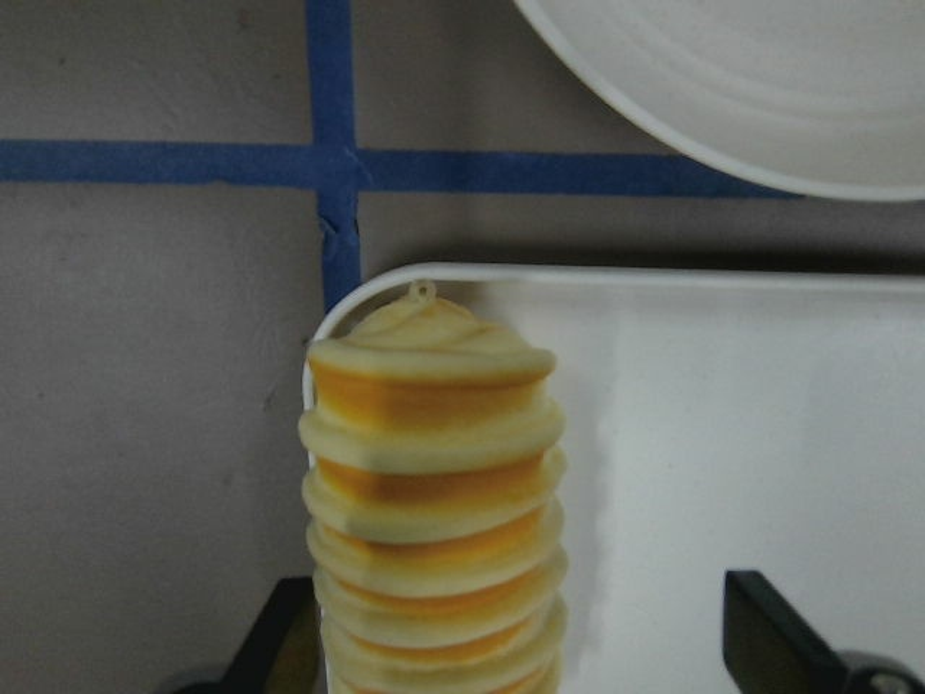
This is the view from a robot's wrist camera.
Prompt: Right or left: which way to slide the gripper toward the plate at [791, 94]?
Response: Confirmed: right.

